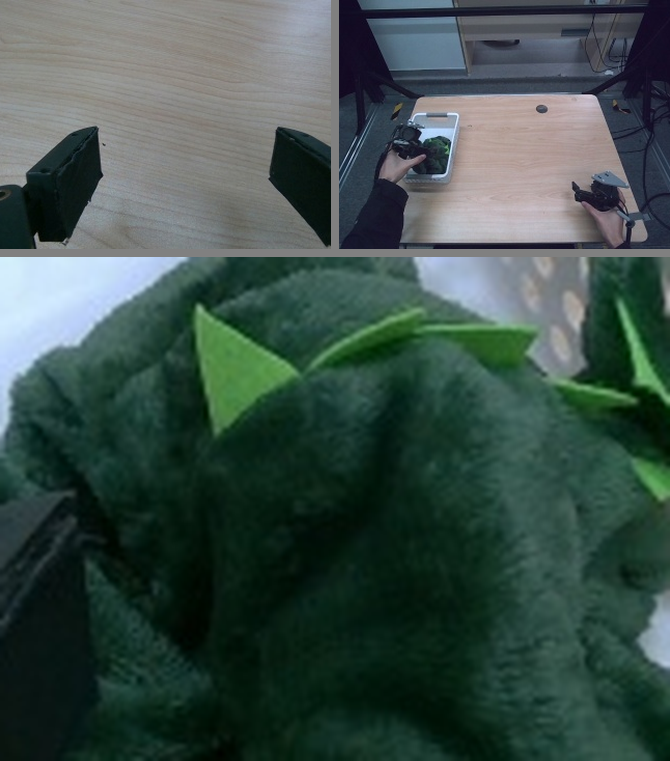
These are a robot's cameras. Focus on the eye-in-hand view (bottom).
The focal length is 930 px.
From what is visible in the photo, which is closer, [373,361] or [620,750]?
[373,361]

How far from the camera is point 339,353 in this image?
132 mm

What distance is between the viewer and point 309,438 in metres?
0.128

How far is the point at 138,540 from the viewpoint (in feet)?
0.595

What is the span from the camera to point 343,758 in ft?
0.346

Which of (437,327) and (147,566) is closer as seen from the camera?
(437,327)

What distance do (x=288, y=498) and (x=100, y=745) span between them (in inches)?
2.29

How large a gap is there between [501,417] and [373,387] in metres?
0.019

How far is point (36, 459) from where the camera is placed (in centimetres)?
19.1

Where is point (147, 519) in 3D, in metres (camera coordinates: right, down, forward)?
(-0.036, 0.002, 0.178)

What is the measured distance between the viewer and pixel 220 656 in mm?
140

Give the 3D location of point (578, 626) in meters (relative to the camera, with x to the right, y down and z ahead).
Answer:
(0.030, 0.015, 0.117)

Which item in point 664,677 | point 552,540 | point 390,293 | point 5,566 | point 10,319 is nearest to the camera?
point 5,566

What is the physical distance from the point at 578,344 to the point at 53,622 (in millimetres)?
141

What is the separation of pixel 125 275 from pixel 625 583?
14.0cm

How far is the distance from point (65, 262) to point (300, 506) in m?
0.136

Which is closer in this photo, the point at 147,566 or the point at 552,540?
the point at 552,540

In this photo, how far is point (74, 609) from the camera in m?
0.092

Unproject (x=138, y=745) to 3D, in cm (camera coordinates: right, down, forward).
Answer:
(-3.3, 4.0, 15.5)

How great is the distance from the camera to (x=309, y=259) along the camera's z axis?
157 millimetres

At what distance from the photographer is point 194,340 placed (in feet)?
0.489

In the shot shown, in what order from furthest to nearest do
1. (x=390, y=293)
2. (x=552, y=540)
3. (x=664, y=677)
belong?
(x=664, y=677) → (x=390, y=293) → (x=552, y=540)
